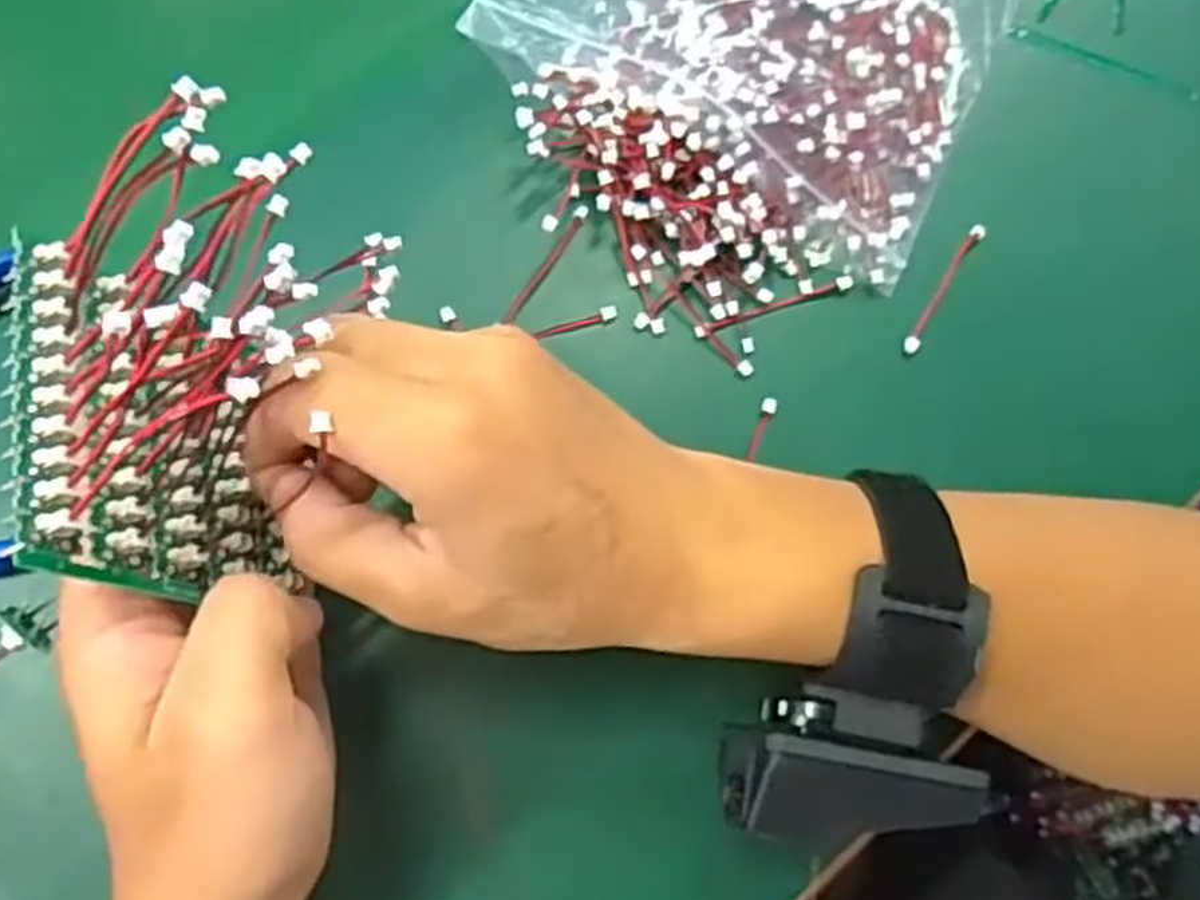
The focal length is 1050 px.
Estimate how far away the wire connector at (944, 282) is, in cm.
36.6
